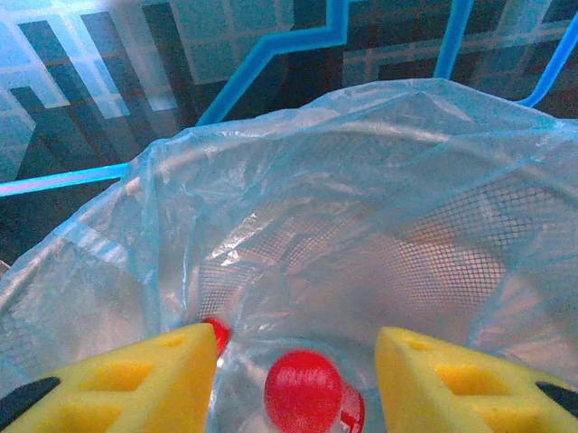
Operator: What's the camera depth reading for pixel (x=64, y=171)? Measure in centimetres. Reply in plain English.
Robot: Around 35.0 centimetres.
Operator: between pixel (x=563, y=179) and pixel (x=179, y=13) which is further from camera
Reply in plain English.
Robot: The more distant is pixel (x=179, y=13).
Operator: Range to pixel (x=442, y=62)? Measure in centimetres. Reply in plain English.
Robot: I'd say 31.7 centimetres.
